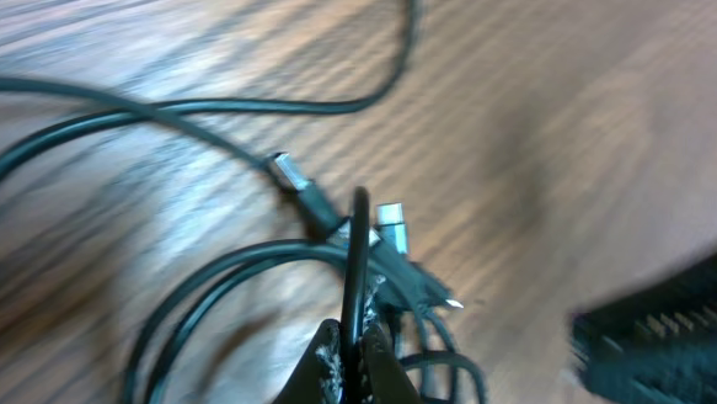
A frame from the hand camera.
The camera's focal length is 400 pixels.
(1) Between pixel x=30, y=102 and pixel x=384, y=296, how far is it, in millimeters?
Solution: It comes to 125 mm.
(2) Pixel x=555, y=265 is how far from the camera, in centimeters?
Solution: Close to 23.0 cm.
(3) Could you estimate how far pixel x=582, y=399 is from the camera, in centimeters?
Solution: 24.2 cm, roughly.
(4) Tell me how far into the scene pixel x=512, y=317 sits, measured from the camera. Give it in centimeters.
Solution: 20.8 cm, roughly.
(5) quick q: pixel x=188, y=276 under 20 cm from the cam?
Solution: yes
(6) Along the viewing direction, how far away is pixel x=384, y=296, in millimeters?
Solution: 152 mm from the camera.
